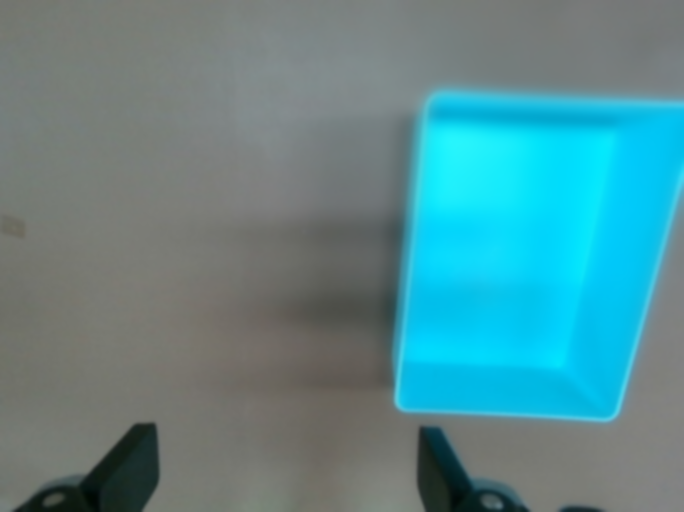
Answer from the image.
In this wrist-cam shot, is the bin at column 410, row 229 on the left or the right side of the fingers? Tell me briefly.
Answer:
Looks like right.
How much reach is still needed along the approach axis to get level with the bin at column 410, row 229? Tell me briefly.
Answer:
0.281 metres or so.
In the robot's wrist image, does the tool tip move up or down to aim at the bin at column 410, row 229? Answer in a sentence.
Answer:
Shift up.
